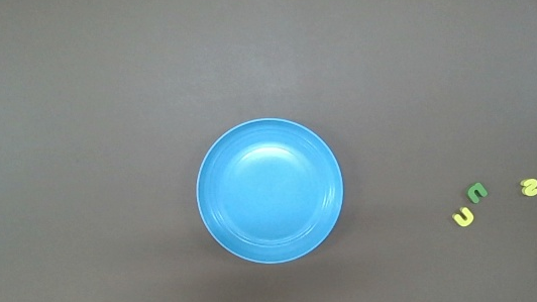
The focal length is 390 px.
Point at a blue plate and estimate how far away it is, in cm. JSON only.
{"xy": [270, 181], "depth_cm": 54.3}
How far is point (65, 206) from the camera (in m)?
0.552
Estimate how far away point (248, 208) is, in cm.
54.8
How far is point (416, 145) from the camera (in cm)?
54.5
